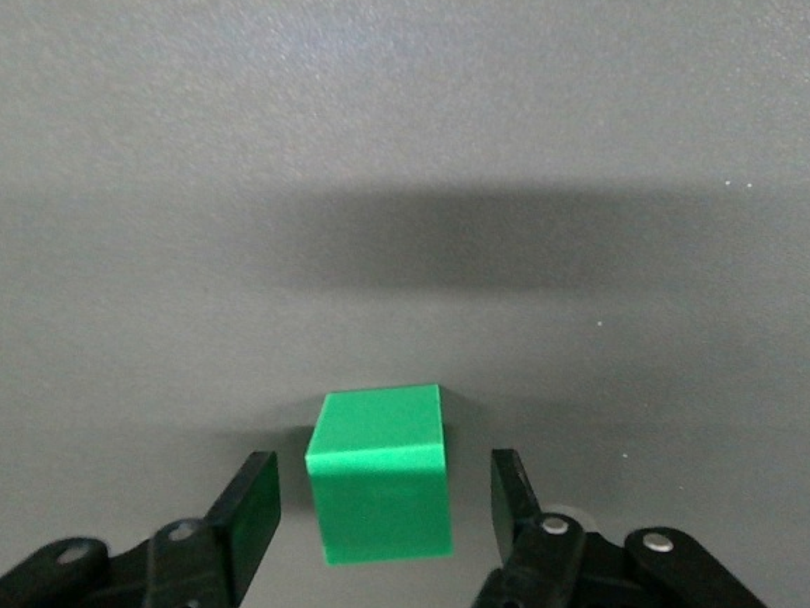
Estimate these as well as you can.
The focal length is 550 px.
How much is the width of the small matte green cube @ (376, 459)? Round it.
3 centimeters
